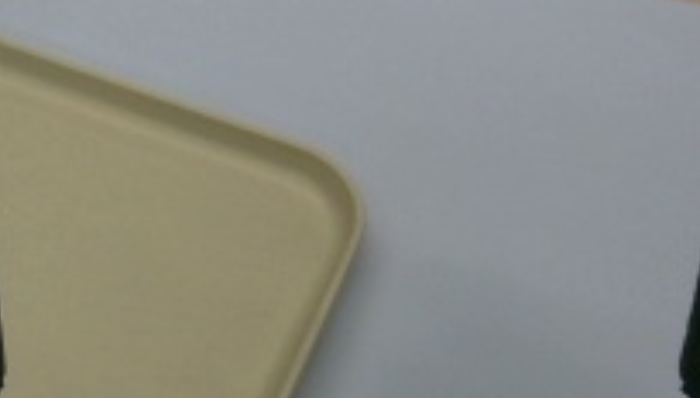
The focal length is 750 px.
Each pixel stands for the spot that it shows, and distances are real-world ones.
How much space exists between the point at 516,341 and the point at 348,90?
123 mm

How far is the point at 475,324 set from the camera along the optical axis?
237 millimetres

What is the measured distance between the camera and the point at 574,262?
261mm

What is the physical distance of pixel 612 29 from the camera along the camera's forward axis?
1.193ft

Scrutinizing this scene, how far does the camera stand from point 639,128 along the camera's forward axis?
31.6 centimetres

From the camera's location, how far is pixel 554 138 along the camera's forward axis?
0.995 feet

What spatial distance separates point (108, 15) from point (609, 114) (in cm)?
21.6

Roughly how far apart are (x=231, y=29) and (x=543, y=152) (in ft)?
0.461

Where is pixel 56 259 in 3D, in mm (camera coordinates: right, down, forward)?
(-92, 19, 225)

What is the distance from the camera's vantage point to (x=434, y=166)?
0.282 metres

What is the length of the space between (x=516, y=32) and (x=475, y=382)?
18.7 cm

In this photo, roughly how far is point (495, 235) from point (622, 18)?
6.55 inches

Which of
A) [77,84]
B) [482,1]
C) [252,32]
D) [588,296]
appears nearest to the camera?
[588,296]

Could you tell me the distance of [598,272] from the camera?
260 mm

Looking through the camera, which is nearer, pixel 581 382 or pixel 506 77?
pixel 581 382

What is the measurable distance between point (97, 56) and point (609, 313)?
0.703 ft

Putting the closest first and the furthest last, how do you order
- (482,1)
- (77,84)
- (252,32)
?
1. (77,84)
2. (252,32)
3. (482,1)

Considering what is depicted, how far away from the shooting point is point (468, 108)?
30.9cm

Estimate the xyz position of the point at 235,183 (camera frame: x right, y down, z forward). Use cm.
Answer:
(-4.1, -0.5, 25.8)

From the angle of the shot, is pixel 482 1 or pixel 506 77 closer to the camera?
pixel 506 77

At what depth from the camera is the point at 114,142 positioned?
263 millimetres

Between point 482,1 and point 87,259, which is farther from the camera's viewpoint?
point 482,1

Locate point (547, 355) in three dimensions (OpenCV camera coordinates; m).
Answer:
(0.059, 0.047, 0.234)
